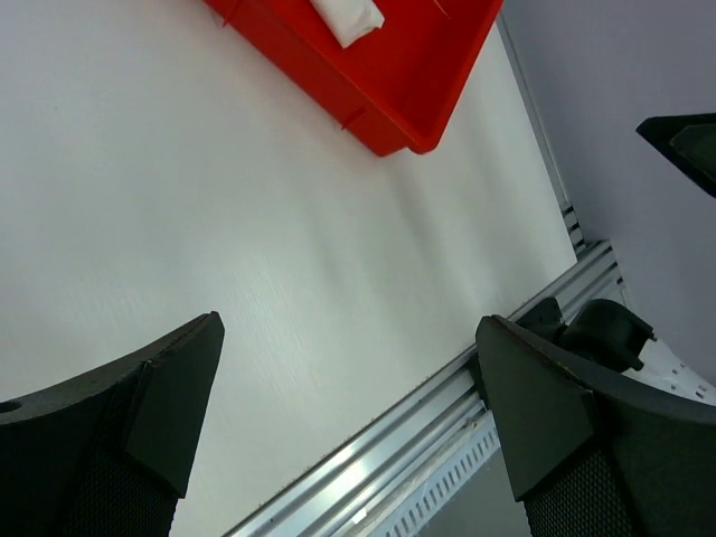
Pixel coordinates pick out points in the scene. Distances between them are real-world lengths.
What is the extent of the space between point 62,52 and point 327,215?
0.826ft

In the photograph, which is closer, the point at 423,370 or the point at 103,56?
the point at 103,56

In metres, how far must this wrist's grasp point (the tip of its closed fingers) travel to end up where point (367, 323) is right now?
0.31

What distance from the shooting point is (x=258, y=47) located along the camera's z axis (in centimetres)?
42.0

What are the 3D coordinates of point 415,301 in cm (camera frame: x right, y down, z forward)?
(6.4, 3.5, 49.8)

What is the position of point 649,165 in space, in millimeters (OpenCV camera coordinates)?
(444, -162, 664)

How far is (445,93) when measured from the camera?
0.47 metres

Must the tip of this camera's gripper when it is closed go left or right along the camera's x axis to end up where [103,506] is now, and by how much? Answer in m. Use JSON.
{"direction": "left", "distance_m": 0.043}

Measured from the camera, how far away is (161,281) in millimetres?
352

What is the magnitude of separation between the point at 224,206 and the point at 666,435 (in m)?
0.37

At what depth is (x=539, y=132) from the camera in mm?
688

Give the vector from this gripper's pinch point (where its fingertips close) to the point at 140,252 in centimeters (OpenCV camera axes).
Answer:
(-17.0, -3.3, 19.7)

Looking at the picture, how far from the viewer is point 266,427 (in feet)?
1.27

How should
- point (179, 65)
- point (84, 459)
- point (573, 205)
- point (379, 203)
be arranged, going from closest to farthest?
point (84, 459), point (179, 65), point (379, 203), point (573, 205)

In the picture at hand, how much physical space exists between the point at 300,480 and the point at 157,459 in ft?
1.10

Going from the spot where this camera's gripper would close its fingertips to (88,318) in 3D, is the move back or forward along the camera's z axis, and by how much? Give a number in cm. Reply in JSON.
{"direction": "forward", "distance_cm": 17.2}

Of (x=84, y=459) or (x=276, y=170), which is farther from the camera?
(x=276, y=170)

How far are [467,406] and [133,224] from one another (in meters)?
0.41

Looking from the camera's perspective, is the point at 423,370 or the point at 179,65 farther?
the point at 423,370

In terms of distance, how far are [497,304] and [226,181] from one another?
1.221 ft

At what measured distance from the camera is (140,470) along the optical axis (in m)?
0.09

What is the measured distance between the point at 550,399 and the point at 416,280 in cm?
40.9

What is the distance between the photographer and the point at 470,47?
496 mm

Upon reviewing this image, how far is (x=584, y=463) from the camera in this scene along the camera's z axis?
0.267 ft

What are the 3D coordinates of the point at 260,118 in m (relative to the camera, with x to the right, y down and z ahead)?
(-0.094, -0.146, 0.417)

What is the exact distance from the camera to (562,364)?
0.317 feet

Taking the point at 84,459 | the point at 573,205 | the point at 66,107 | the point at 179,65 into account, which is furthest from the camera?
the point at 573,205
